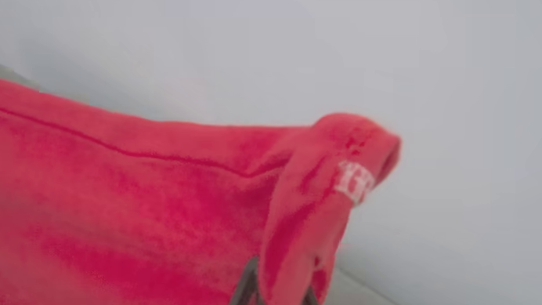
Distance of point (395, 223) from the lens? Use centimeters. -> 47.6 cm
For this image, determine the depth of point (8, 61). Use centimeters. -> 63.7 cm
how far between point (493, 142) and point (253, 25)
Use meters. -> 0.249 m
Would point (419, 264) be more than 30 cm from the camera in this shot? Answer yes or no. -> yes
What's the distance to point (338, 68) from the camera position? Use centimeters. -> 38.1 cm
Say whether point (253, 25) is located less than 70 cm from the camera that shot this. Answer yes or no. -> yes
